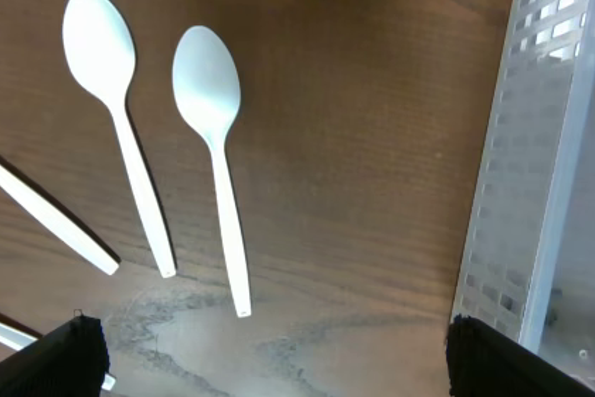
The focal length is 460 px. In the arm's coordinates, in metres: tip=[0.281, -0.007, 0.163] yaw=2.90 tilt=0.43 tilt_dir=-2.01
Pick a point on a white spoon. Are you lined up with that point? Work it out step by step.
White spoon: pixel (99, 48)
Where the gripper would land: (242, 226)
Error right in the image ≈ -0.082 m
Error up in the image ≈ 0.101 m
Image right, in the arm's axes = (cos(yaw), sin(yaw)) = (cos(2.90), sin(2.90)) = (-0.971, 0.239)
Image up, in the arm's axes = (-sin(yaw), cos(yaw)) = (-0.239, -0.971)
Move = error right × image right + error up × image up = -0.082 × (-0.971, 0.239) + 0.101 × (-0.239, -0.971) = (0.055, -0.118) m
Goal = tip + move = (0.281, -0.007) + (0.055, -0.118) = (0.336, -0.125) m
Distance to move = √(0.055² + (-0.118)²) = 0.130 m
Lined up (within 0.02 m)? 0.130 ≥ 0.02, so no
